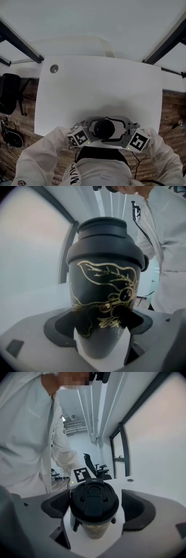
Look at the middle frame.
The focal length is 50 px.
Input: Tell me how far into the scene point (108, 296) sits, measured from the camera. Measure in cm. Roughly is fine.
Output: Roughly 6 centimetres.
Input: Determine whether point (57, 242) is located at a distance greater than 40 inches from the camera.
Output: No.
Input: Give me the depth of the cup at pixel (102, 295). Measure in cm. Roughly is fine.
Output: Roughly 6 centimetres.
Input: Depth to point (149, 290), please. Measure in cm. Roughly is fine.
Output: Roughly 256 centimetres.
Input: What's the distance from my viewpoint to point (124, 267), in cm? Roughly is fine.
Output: Roughly 6 centimetres.
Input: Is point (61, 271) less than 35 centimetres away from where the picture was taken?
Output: No.
